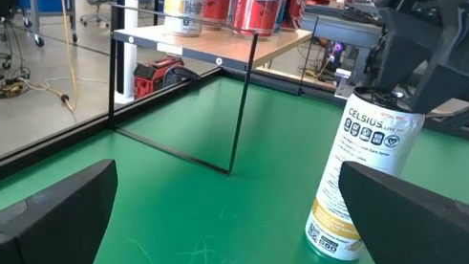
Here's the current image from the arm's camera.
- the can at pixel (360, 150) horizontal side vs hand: Right
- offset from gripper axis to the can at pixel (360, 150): Right: 11.4cm, down: 4.9cm
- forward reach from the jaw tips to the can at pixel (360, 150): 12.2cm
